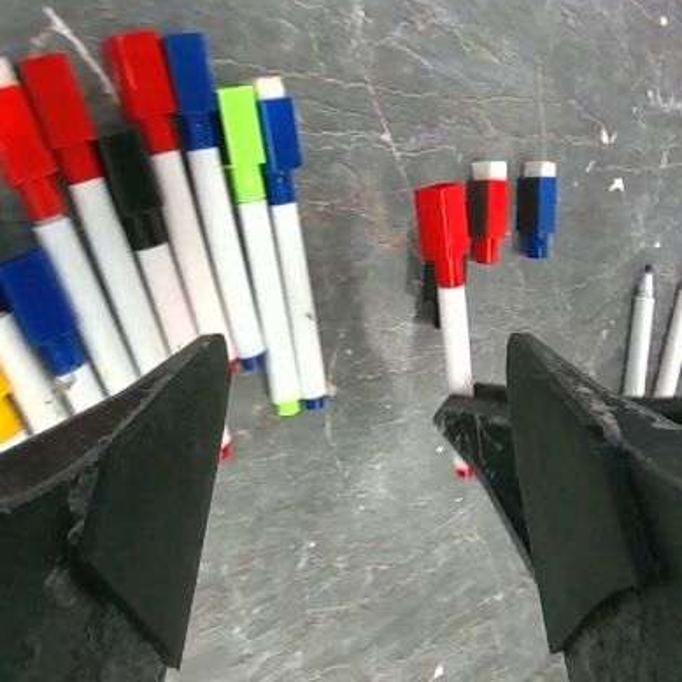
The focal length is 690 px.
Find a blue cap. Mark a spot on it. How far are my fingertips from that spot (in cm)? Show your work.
Where the fingertips would meet: pixel (364, 348), depth: about 14.9 cm
Blue cap: pixel (27, 279), depth: about 17.7 cm
Forward = object depth - fingertip depth = 17.7 - 14.9 = 2.8 cm
Right of the fingertips: about -8.8 cm
Down from the fingertips: about -1.4 cm
Total distance = sqrt(forward^2 + right^2 + down^2) = sqrt(2.8^2 + (-8.8)^2 + (-1.4)^2) = 9.3 cm
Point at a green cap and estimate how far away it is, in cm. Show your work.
Pixel: (246, 155)
Edges: (236, 86), (250, 201)
Size in pixels = sqrt((250 - 236)^2 + (201 - 86)^2) = 116 px
Real size: about 3.5 cm
Depth = focal length * real size / size in pixels = 690 * 3.5 / 116 = 20.8 cm
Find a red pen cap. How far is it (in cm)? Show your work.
Pixel: (440, 204)
Edges: (439, 185), (448, 286)
Size in pixels = sqrt((448 - 439)^2 + (286 - 185)^2) = 101 px
Real size: about 3.4 cm
Depth = focal length * real size / size in pixels = 690 * 3.4 / 101 = 23.2 cm
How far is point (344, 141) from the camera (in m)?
0.24
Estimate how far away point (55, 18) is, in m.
0.19
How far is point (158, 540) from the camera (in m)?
0.10
